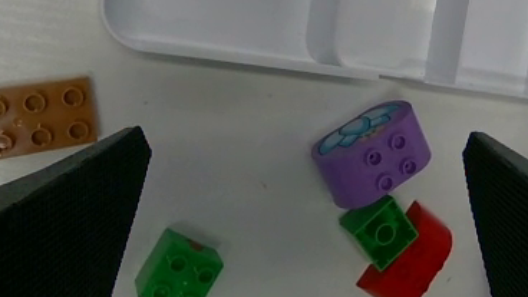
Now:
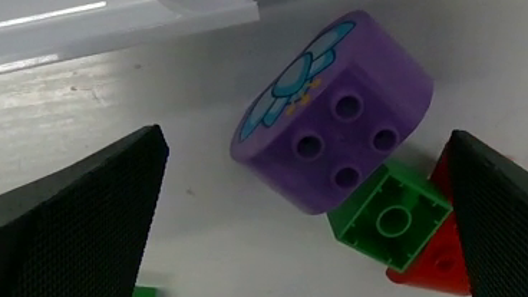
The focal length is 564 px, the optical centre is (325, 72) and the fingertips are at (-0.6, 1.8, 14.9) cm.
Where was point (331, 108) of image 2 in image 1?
[392, 140]
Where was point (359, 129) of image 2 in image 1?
[400, 157]
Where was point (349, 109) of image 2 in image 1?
[399, 144]
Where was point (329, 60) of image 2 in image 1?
[386, 119]
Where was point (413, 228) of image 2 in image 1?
[394, 242]
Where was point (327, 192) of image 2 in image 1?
[373, 190]
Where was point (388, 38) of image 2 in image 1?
[415, 117]
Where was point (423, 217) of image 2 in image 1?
[401, 236]
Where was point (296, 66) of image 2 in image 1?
[356, 122]
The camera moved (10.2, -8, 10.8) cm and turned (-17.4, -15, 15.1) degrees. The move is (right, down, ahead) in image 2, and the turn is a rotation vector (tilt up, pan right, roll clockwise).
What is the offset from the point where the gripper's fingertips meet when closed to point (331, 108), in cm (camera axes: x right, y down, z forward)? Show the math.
Same point in image 1: (392, 140)
Lens distortion: small
With the camera's turn undone = (392, 140) rotated by (17.4, 15, -15.1) degrees = (545, -76)
Shift in x = 545 − 331 = 214 px
Pixels from centre = 545 − 325 = 220 px
Depth = (focal length × move right − pixels from centre × move ahead) / shift = (564 × 10.2 − 220 × 10.8) / 214 = (5752.8 − 2376) / 214 = 3376.8 / 214 = 15.8 cm
Right of the camera = (x − centre x) × depth / focal length = (331 − 325) × 15.8 / 564 = 0.2 cm
Down from the camera = (y − centre y) × depth / focal length = (108 − 72) × 15.8 / 564 = 1.0 cm
From the fingertips = (right, down, depth) − fingertips = (0.2, 1.0, 15.8) − (-0.6, 1.8, 14.9) = (0.8, -0.8, 0.9) cm
Between the fingers? maybe
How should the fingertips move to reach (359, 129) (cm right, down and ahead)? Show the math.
Same point in image 1: (400, 157)
Lens distortion: small
With the camera's turn undone = (400, 157) rotated by (17.4, 15, -15.1) degrees = (558, -60)
Shift in x = 558 − 359 = 199 px
Pixels from centre = 558 − 325 = 233 px
Depth = (focal length × move right − pixels from centre × move ahead) / shift = (564 × 10.2 − 233 × 10.8) / 199 = (5752.8 − 2516.4) / 199 = 3236.4 / 199 = 16.3 cm
Right of the camera = (x − centre x) × depth / focal length = (359 − 325) × 16.3 / 564 = 1.0 cm
Down from the camera = (y − centre y) × depth / focal length = (129 − 72) × 16.3 / 564 = 1.6 cm
From the fingertips = (right, down, depth) − fingertips = (1.0, 1.6, 16.3) − (-0.6, 1.8, 14.9) = (1.6, -0.2, 1.4) cm
Between the fingers? maybe
